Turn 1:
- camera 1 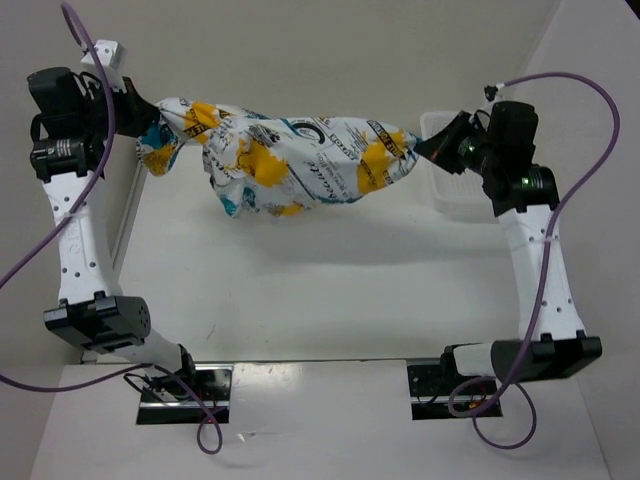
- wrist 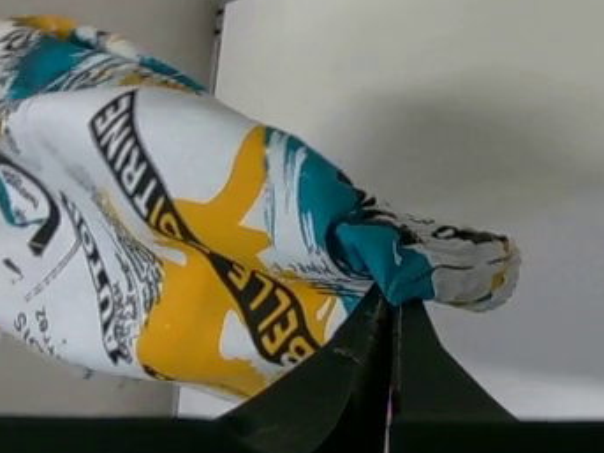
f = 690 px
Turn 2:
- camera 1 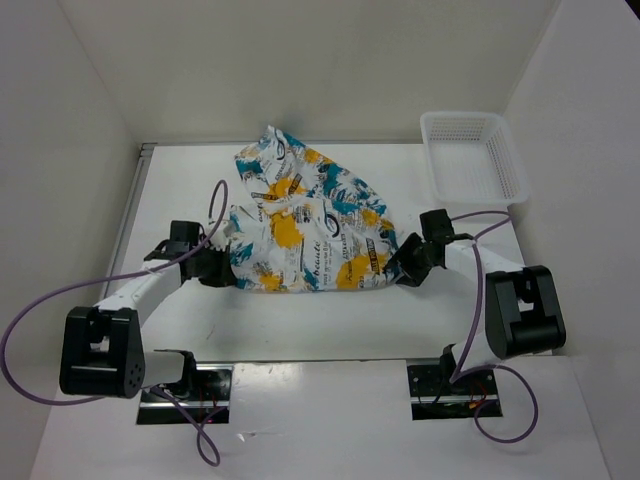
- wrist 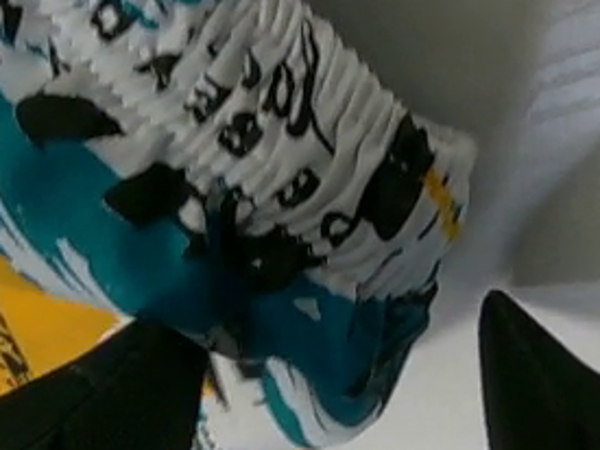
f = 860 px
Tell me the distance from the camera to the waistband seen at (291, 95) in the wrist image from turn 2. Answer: It's 10.6 cm away.
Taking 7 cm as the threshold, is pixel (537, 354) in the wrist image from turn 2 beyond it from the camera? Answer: Yes.
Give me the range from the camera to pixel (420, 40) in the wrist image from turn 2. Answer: It's 12.1 cm away.
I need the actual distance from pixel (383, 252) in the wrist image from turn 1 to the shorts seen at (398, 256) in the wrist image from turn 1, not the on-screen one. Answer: Straight line: 0.3 cm.
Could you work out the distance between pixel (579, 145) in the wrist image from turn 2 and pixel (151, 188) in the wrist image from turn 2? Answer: 5.9 cm
